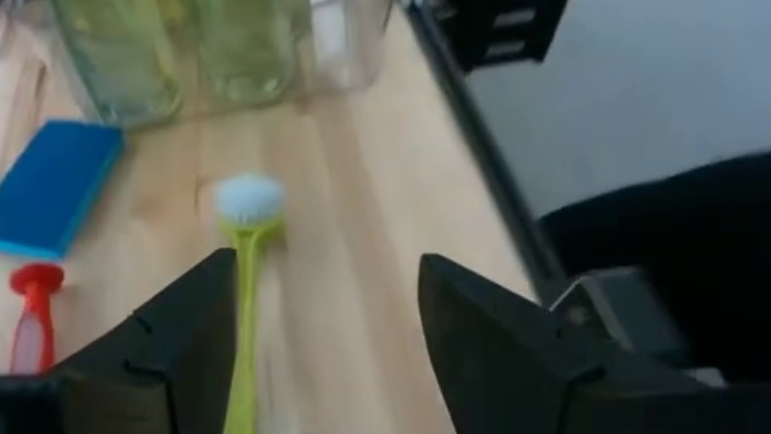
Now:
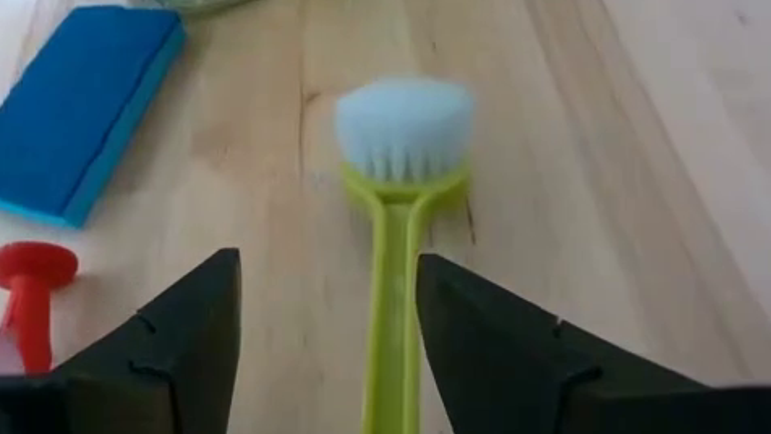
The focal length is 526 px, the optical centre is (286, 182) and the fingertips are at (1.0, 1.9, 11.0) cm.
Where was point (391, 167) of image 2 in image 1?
[242, 217]
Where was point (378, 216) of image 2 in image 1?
[236, 244]
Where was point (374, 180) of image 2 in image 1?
[234, 225]
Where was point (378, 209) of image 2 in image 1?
[236, 240]
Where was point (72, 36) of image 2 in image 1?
[48, 141]
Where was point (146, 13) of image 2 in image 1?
[99, 128]
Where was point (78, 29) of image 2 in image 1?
[53, 137]
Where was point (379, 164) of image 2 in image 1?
[236, 216]
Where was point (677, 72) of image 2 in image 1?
[386, 178]
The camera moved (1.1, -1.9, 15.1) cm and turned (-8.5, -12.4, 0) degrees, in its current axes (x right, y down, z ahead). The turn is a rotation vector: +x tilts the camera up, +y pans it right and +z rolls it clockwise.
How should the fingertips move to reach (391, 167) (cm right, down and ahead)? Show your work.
Same point in image 1: (242, 217)
Lens distortion: small
Without the rotation = (242, 217) rotated by (8.5, 12.4, 0) degrees = (357, 138)
Parallax in x = 357 - 391 = -34 px
Pixels from centre = 357 - 286 = 71 px
Depth = (focal length * move right - pixels from centre * move ahead) / parallax = (526 * 1.1 - 71 * 15.1) / (-34) = (578.6 - 1072.1) / (-34) = -493.5 / (-34) = 14.5 cm
Right of the camera = (x - centre x) * depth / focal length = (391 - 286) * 14.5 / 526 = 2.9 cm
Down from the camera = (y - centre y) * depth / focal length = (167 - 182) * 14.5 / 526 = -0.4 cm
Offset = (right, down, depth) - fingertips = (2.9, -0.4, 14.5) - (1.0, 1.9, 11.0) = (1.9, -2.3, 3.5) cm
Is that point where the fingertips would close? no
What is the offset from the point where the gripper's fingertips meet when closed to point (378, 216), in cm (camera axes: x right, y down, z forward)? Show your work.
Same point in image 1: (236, 244)
Lens distortion: small
Without the rotation = (236, 244) rotated by (8.5, 12.4, 0) degrees = (350, 165)
Parallax in y = 165 - 216 = -51 px
Pixels from centre = 165 - 182 = -17 px
Depth = (focal length * move down - pixels from centre * move ahead) / parallax = (526 * (-1.9) - (-17) * 15.1) / (-51) = (-999.4 - (-256.7)) / (-51) = -742.7 / (-51) = 14.6 cm
Right of the camera = (x - centre x) * depth / focal length = (378 - 286) * 14.6 / 526 = 2.6 cm
Down from the camera = (y - centre y) * depth / focal length = (216 - 182) * 14.6 / 526 = 0.9 cm
Offset = (right, down, depth) - fingertips = (2.6, 0.9, 14.6) - (1.0, 1.9, 11.0) = (1.6, -1.0, 3.6) cm
Is that point where the fingertips would close? no
